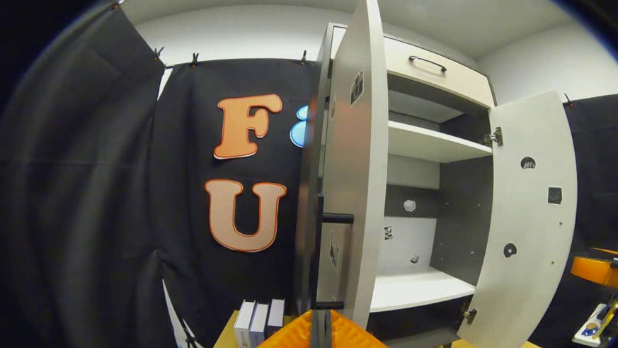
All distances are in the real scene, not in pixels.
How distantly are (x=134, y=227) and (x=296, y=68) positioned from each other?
3.391 ft

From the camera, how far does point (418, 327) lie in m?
0.52

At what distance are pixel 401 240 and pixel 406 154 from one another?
1.117 ft

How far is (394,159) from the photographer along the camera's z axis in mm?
736

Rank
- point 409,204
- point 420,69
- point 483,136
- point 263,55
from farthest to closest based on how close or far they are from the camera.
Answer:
point 263,55, point 409,204, point 483,136, point 420,69

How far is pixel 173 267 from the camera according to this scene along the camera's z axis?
79.5cm

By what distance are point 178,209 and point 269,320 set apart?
2.180 feet

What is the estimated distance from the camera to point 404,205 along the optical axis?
726mm

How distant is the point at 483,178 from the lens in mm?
532

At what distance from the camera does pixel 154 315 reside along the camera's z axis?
621 mm

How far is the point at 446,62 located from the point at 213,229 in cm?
106.7

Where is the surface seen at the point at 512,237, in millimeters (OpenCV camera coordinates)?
(504, 160, 371)

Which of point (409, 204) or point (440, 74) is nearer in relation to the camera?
point (440, 74)

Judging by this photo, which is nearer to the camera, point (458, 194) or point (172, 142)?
point (458, 194)

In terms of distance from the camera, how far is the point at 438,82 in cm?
47.7

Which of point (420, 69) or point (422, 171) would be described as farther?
point (422, 171)

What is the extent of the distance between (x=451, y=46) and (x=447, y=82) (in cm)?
176.6

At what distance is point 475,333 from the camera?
349 millimetres

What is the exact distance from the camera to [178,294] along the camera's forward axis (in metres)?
0.78

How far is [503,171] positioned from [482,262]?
0.30 metres

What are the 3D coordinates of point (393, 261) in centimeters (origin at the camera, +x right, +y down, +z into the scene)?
(29.7, 34.4, 70.3)

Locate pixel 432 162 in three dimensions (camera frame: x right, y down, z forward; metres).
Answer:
(0.458, -0.059, 0.759)

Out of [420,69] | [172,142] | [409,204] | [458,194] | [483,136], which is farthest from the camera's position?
[172,142]
